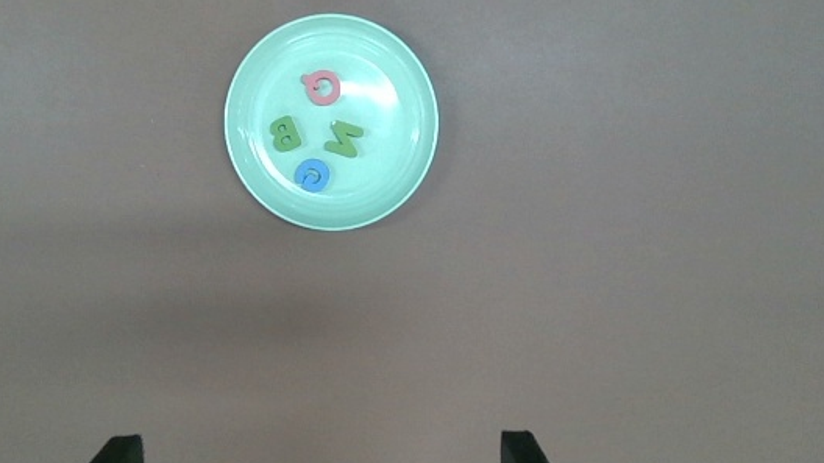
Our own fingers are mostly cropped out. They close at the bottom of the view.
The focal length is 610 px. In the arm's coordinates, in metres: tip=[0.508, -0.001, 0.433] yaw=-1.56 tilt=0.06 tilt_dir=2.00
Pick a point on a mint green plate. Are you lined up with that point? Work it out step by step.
Mint green plate: at (333, 147)
Spot straight below the gripper: (371, 225)
Offset right in the image ≈ -0.036 m
Offset up in the image ≈ 0.073 m
Image right, in the arm's axes = (cos(yaw), sin(yaw)) = (cos(-1.56), sin(-1.56)) = (0.011, -1.000)
Image up, in the arm's axes = (-sin(yaw), cos(yaw)) = (1.000, 0.011)
Move = offset right × image right + offset up × image up = -0.036 × (0.011, -1.000) + 0.073 × (1.000, 0.011) = (0.073, 0.037) m
New position = tip + move = (0.508, -0.001) + (0.073, 0.037) = (0.581, 0.036) m
Distance to move = √(0.073² + 0.037²) = 0.082 m
Lined up (within 0.02 m)? 0.082 ≥ 0.02, so no
